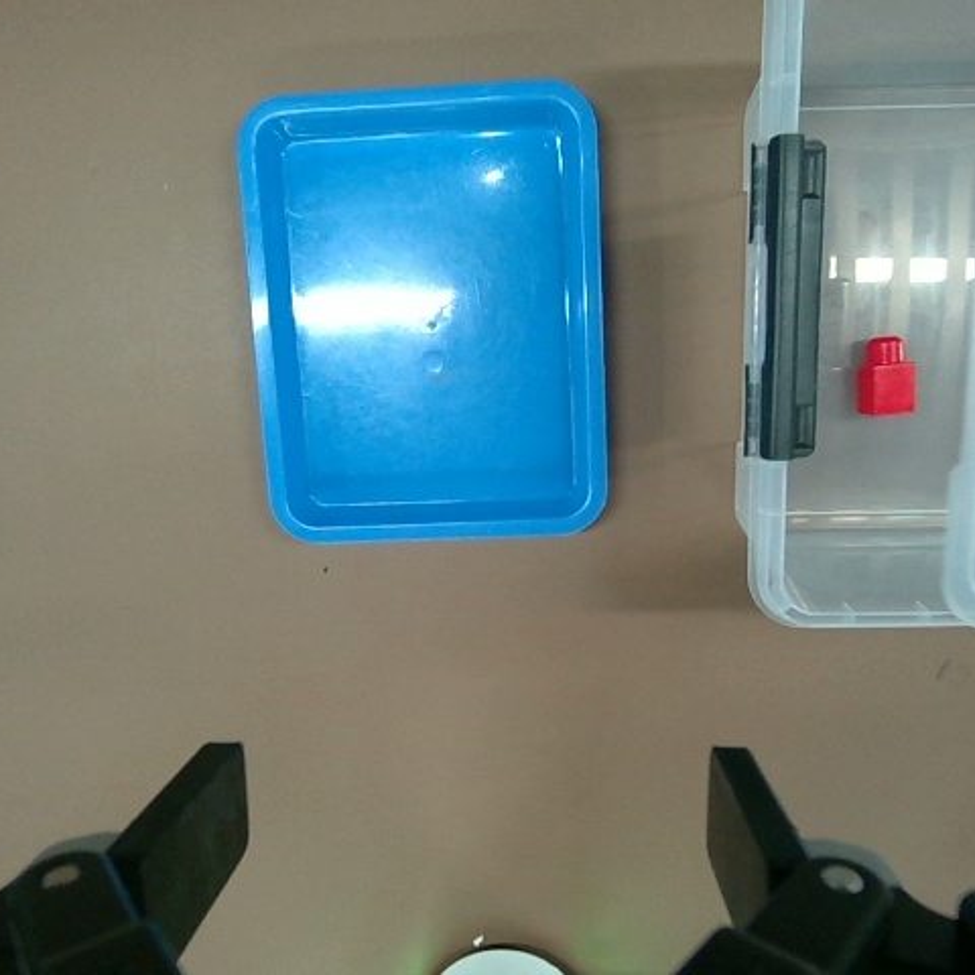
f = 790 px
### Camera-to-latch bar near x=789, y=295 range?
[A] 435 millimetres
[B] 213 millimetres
[A]

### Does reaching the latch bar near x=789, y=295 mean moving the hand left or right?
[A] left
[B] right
[B]

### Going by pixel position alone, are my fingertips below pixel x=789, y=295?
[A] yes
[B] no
[A]

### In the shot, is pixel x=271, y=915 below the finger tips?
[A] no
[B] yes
[B]

